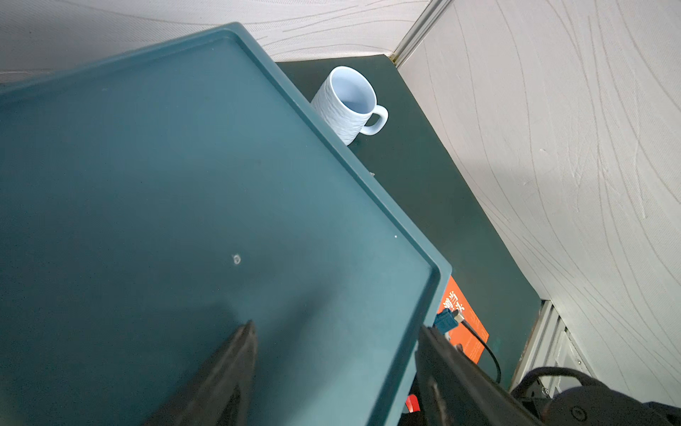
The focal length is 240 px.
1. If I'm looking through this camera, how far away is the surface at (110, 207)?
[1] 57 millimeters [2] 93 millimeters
2
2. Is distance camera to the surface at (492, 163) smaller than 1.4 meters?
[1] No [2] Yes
2
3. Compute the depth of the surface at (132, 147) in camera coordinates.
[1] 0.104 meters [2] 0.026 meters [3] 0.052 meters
1
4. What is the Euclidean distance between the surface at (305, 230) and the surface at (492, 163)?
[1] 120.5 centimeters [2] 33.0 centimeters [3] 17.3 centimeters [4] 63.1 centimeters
4
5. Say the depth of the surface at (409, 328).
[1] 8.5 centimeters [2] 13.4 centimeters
2
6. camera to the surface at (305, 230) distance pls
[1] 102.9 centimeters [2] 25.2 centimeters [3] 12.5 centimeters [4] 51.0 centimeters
3
